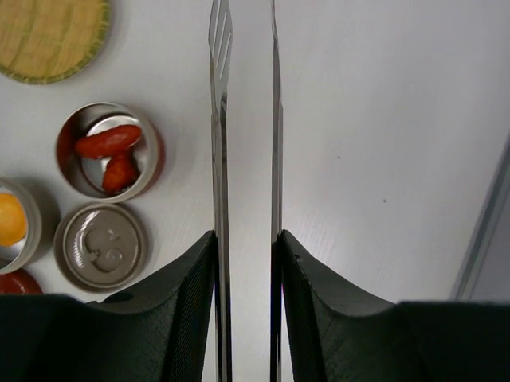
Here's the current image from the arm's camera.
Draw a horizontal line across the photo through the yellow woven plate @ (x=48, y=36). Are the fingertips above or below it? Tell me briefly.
In the photo, the fingertips are below the yellow woven plate @ (x=48, y=36).

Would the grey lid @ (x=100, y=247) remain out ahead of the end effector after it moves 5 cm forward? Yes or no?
Yes.

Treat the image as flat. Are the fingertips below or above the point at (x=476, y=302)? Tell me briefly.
The fingertips appear above the point at (x=476, y=302) in the image.

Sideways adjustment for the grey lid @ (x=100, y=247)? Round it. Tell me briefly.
Something like 19 cm to the left.

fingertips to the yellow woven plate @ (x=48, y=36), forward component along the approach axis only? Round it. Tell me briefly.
The yellow woven plate @ (x=48, y=36): 33 cm.

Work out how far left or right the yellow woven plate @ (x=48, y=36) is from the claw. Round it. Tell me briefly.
26 cm to the left, roughly.

